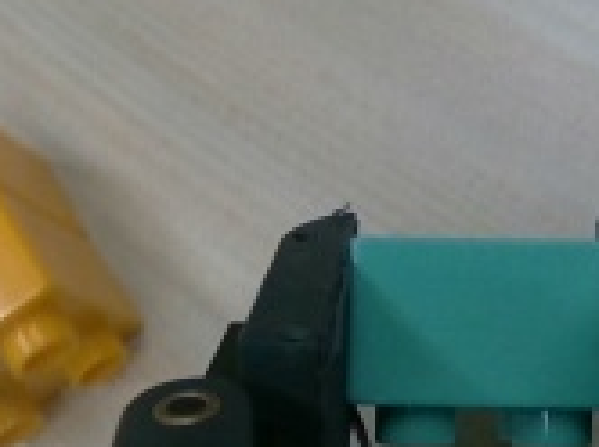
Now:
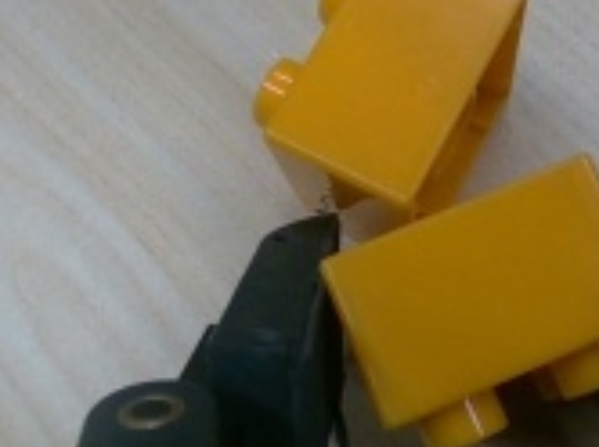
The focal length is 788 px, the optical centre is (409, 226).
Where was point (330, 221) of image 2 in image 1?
on the gripper
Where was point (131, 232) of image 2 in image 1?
out of view
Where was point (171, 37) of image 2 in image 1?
out of view
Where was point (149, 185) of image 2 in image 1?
out of view
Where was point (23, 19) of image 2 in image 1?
out of view
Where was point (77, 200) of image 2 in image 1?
out of view
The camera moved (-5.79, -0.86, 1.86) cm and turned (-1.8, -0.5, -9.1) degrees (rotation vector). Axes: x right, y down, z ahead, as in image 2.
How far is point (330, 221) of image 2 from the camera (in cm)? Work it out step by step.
Same point in image 1: it moves with the camera, so can't triangulate
Depth by eye ~ 9.4 cm
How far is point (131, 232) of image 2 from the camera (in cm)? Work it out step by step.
Same point in image 1: out of view, so can't triangulate
Depth by eye ~ 12.0 cm
